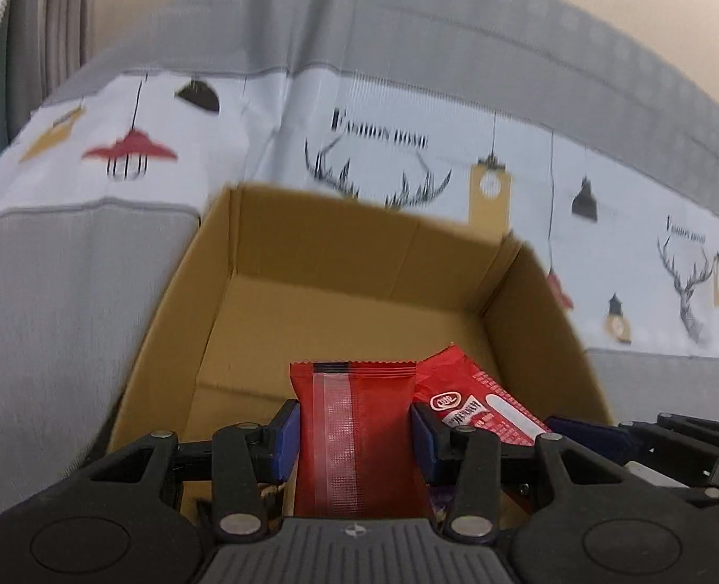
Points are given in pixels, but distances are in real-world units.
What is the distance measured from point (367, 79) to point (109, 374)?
0.453 m

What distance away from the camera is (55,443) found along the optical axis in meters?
0.114

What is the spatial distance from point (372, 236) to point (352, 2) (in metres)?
0.365

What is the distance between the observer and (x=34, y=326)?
139mm

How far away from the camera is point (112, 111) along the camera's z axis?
0.977ft

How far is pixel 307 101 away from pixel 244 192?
0.662ft

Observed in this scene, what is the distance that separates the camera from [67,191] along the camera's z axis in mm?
208

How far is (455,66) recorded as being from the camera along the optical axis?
1.552 ft

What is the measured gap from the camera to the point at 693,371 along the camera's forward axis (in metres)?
0.483

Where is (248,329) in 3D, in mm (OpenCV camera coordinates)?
(-97, 32, 332)

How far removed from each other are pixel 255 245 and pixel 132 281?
0.167 m

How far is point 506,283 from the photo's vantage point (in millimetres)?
380

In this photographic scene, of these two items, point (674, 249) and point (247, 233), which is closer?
point (247, 233)

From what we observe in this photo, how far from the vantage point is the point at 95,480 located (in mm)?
66

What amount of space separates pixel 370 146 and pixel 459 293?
0.210 meters

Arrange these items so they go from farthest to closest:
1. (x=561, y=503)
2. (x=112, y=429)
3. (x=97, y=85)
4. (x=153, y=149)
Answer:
(x=97, y=85), (x=153, y=149), (x=112, y=429), (x=561, y=503)

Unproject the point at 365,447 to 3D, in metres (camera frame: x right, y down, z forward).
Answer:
(0.002, 0.053, 0.128)

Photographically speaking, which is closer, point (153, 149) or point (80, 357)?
point (80, 357)

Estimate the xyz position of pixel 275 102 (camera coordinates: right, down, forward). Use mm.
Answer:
(-103, -236, 441)

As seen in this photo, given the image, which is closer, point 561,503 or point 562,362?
point 561,503

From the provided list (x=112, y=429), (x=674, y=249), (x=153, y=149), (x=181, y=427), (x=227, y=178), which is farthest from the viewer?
(x=674, y=249)

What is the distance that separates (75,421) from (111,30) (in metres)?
0.866

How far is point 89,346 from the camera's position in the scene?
0.495 ft
